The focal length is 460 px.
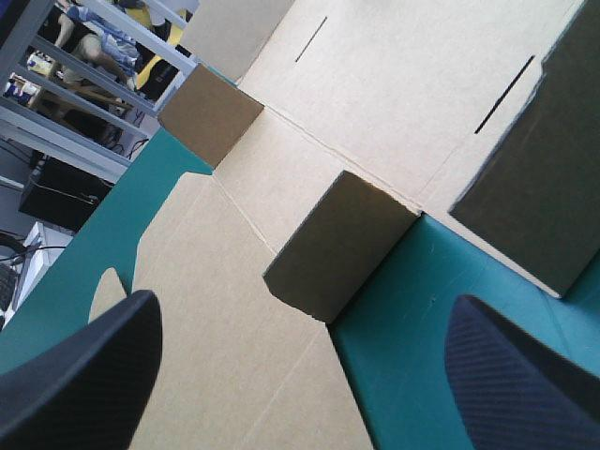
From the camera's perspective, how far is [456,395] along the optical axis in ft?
0.378

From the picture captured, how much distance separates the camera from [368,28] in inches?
17.40

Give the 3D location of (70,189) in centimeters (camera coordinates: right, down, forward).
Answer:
(-137.2, -7.8, 281.2)

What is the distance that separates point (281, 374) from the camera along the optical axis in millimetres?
325

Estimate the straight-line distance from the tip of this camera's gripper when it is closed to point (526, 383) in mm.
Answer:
55

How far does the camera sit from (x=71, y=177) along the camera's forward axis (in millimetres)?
2780

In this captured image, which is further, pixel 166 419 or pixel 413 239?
pixel 166 419

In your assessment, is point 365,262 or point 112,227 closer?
point 365,262

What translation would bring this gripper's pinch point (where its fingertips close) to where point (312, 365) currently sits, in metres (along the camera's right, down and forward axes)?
(0.008, 0.075, 0.185)

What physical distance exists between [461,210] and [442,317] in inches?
4.35

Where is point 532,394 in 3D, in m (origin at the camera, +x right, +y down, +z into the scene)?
(0.041, 0.034, 0.082)

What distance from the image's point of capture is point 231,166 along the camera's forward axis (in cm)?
51.8

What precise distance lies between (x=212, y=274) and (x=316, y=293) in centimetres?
19.7

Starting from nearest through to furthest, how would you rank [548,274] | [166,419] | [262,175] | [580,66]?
[580,66], [548,274], [166,419], [262,175]

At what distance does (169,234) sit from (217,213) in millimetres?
88

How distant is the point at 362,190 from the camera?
0.252 meters

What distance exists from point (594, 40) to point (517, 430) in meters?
0.129

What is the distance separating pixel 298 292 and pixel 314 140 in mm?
194

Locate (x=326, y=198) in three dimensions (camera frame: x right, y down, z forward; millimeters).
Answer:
(15, -2, 242)

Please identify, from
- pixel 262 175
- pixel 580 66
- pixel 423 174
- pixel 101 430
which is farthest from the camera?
pixel 262 175

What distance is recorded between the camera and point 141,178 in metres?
0.665

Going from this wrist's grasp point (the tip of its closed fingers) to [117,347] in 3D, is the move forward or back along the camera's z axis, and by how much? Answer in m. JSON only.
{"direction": "back", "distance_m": 0.027}

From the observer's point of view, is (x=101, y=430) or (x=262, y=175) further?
(x=262, y=175)

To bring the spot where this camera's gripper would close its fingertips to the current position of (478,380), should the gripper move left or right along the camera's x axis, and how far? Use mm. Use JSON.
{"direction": "right", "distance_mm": 38}

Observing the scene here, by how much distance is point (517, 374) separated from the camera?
8.7 cm

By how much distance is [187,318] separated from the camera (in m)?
0.444

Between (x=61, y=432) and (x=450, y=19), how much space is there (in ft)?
1.223
